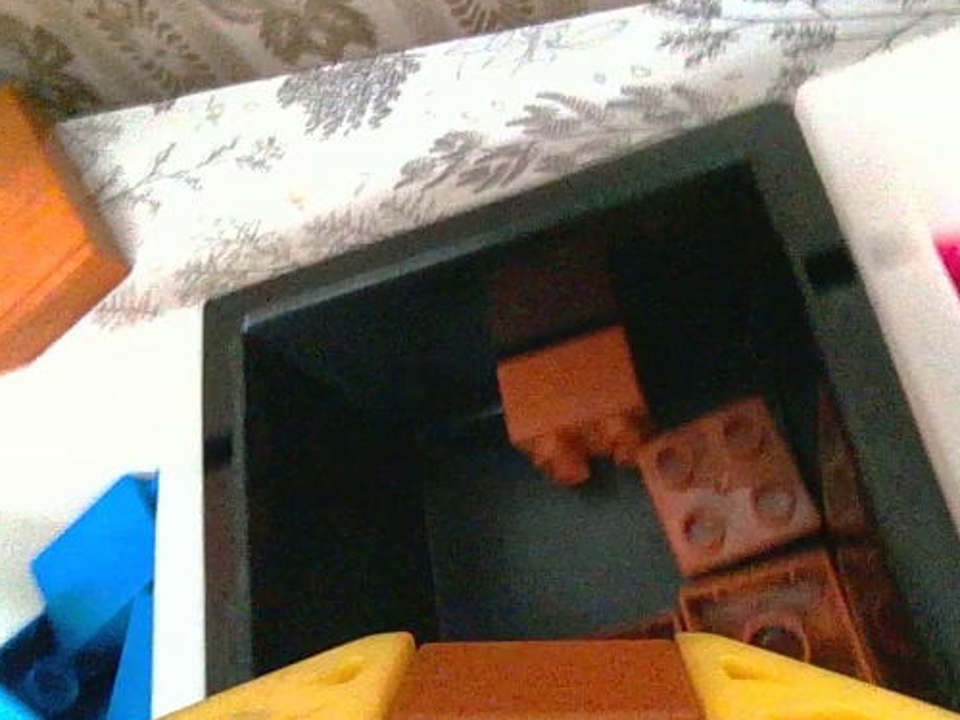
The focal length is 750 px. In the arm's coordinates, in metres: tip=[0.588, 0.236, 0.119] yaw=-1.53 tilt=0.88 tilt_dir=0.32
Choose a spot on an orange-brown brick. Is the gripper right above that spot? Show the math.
Orange-brown brick: at (544, 686)
Spot straight below the gripper: (543, 673)
Gap right in the picture ≈ 0.005 m
Gap up in the picture ≈ -0.001 m
Picture right, in the arm's axes = (cos(yaw), sin(yaw)) = (cos(-1.53), sin(-1.53)) = (0.041, -0.999)
Picture up, in the arm's axes = (-sin(yaw), cos(yaw)) = (0.999, 0.041)
Move = gap right × picture right + gap up × picture up = 0.005 × (0.041, -0.999) + (-0.001) × (0.999, 0.041) = (-0.001, -0.005) m
New position = tip + move = (0.588, 0.236) + (-0.001, -0.005) = (0.587, 0.231) m
Length of the move = √((-0.001)² + (-0.005)²) = 0.005 m
Lined up (within 0.02 m)? 0.005 < 0.02, so yes
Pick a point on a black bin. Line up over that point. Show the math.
Black bin: at (327, 504)
Spot straight below the gripper: (543, 673)
Gap right in the picture ≈ -0.060 m
Gap up in the picture ≈ 0.036 m
Picture right, in the arm's axes = (cos(yaw), sin(yaw)) = (cos(-1.53), sin(-1.53)) = (0.041, -0.999)
Picture up, in the arm's axes = (-sin(yaw), cos(yaw)) = (0.999, 0.041)
Move = gap right × picture right + gap up × picture up = -0.060 × (0.041, -0.999) + 0.036 × (0.999, 0.041) = (0.034, 0.061) m
New position = tip + move = (0.588, 0.236) + (0.034, 0.061) = (0.622, 0.297) m
Length of the move = √(0.034² + 0.061²) = 0.070 m
Lined up to begin with (within 0.02 m)? 0.070 ≥ 0.02, so no
